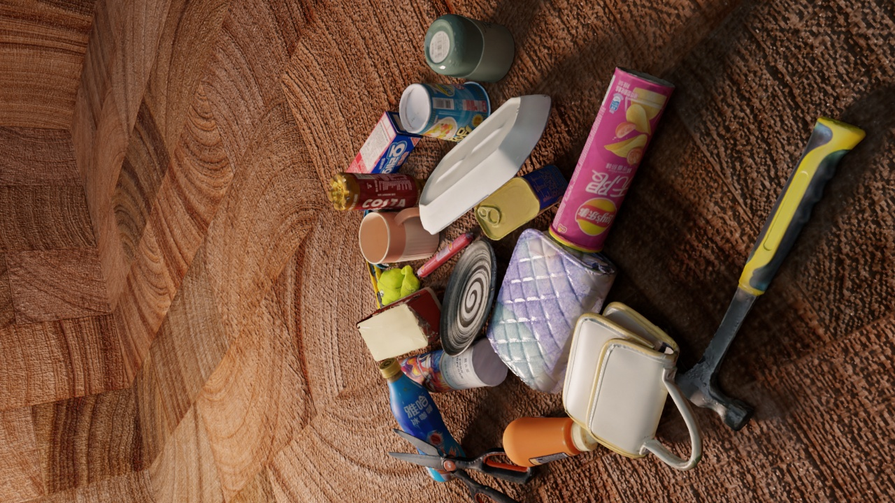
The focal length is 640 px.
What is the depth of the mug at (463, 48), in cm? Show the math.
Edge pixels: (424, 38), (513, 60)
Physical size across the view ≈ 12.9 cm
Apparent size = √((513 − 424)² + (60 − 38)²) = 92 px
Distance from the camera = focal length × physical size ÷ apparent size = 640 × 12.9 ÷ 92 = 89.7 cm
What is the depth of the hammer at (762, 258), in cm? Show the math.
Edge pixels: (861, 129), (708, 408)
Physical size across the view ≈ 32.6 cm
Apparent size = √((861 − 708)² + (408 − 129)²) = 318 px
Distance from the camera = focal length × physical size ÷ apparent size = 640 × 32.6 ÷ 318 = 65.6 cm
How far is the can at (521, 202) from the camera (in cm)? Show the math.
Edge pixels: (480, 227), (560, 172)
Physical size across the view ≈ 12.8 cm
Apparent size = √((560 − 480)² + (227 − 172)²) = 97 px
Distance from the camera = focal length × physical size ÷ apparent size = 640 × 12.8 ÷ 97 = 84.5 cm
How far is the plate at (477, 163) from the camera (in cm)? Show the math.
Edge pixels: (419, 217), (551, 103)
Physical size across the view ≈ 24.1 cm
Apparent size = √((551 − 419)² + (217 − 103)²) = 174 px
Distance from the camera = focal length × physical size ÷ apparent size = 640 × 24.1 ÷ 174 = 88.6 cm
